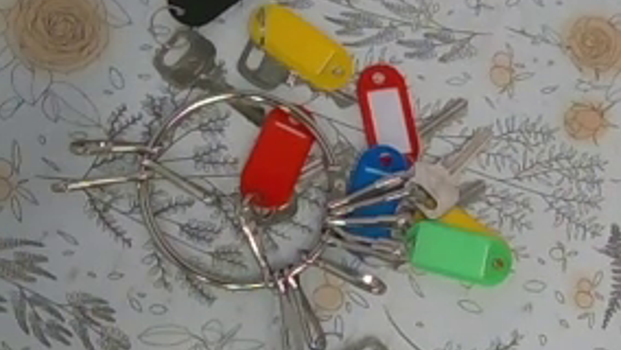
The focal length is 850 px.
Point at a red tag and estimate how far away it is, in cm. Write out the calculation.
Pixel: (272, 169)
Edges: (257, 206), (295, 120)
Apparent size = √((295 - 257)² + (206 - 120)²) = 94 px
Actual size ≈ 4.0 cm
Depth = focal length · actual size / apparent size = 850 · 4.0 / 94 = 36.2 cm
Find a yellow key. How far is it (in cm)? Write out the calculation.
Pixel: (280, 31)
Edges: (255, 14), (347, 80)
Apparent size = √((347 - 255)² + (80 - 14)²) = 113 px
Actual size ≈ 4.7 cm
Depth = focal length · actual size / apparent size = 850 · 4.7 / 113 = 35.4 cm
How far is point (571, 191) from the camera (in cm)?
39.2
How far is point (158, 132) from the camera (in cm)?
34.7
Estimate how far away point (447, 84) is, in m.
0.38
